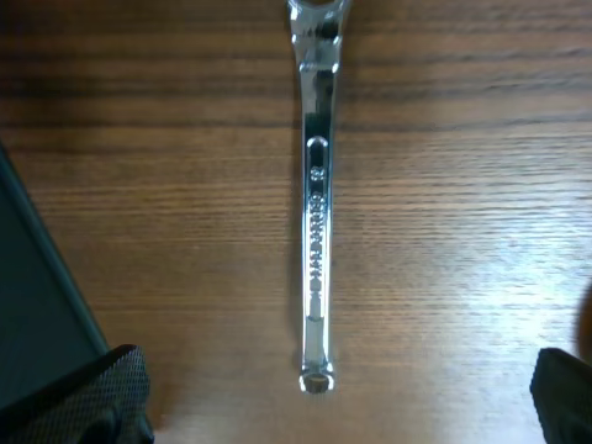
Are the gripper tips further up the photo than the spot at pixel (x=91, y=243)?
no
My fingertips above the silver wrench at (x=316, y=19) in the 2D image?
no
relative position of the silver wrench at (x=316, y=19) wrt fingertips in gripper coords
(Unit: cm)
left: 0.7, up: 7.6, forward: 5.5
